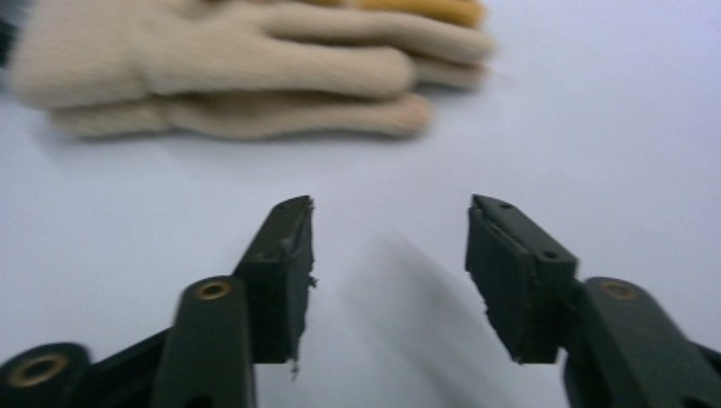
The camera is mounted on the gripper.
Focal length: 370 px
Prompt: Tell me how far into the scene the spot at x=385, y=373 sits, measured from the camera. Reply in plain English.
Response: About 108 mm from the camera.

Prompt: closer one? the spot at x=189, y=21 / the spot at x=291, y=390
Reply in plain English.
Response: The spot at x=291, y=390 is closer.

Prompt: The spot at x=531, y=109 vs the spot at x=524, y=318: is the first one farther from the camera? Answer yes or no.
Response: yes

Prompt: Find the real distance, not the image one, between the spot at x=189, y=21 and the spot at x=337, y=230. Reply in plain English.
Response: That's roughly 106 mm.

Prompt: What's the camera's distance to the spot at x=640, y=215? Reply in plain English.
Response: It's roughly 136 mm from the lens.

Prompt: what is distance between the spot at x=385, y=373 and the spot at x=640, y=215
Reply in plain English.
Response: Roughly 110 mm.

